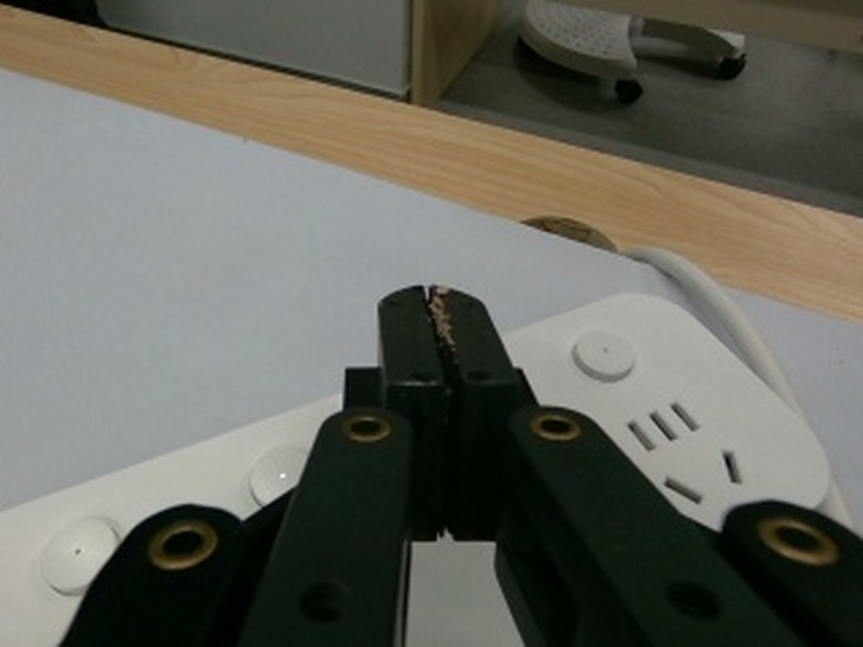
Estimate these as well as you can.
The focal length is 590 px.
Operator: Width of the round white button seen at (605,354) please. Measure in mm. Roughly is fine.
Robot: 13
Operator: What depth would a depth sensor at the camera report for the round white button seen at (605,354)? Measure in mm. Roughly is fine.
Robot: 146
